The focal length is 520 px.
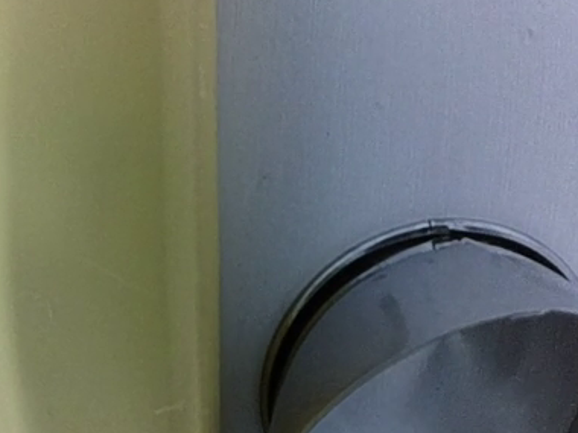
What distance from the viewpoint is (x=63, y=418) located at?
0.272ft

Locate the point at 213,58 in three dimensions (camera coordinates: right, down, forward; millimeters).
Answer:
(-10, -23, 73)

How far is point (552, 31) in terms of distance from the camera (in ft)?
0.234

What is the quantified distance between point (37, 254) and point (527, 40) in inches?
3.30

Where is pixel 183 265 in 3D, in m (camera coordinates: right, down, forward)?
(-0.016, 0.007, 0.078)

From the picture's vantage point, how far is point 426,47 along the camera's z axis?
0.239 feet

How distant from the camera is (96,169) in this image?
0.075 meters

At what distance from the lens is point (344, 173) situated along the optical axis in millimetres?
76

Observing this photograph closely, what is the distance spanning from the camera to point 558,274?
0.077 meters

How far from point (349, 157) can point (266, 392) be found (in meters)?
0.039

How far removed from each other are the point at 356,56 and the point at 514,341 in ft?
0.167

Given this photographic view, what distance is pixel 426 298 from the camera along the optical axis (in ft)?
0.225

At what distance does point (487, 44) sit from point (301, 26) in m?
0.028

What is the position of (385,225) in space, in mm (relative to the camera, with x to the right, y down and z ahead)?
(14, 1, 77)

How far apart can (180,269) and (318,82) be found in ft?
0.114

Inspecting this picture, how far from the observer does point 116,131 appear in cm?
7.4

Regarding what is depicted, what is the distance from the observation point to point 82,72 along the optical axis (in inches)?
2.87

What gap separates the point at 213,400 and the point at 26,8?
7.1cm
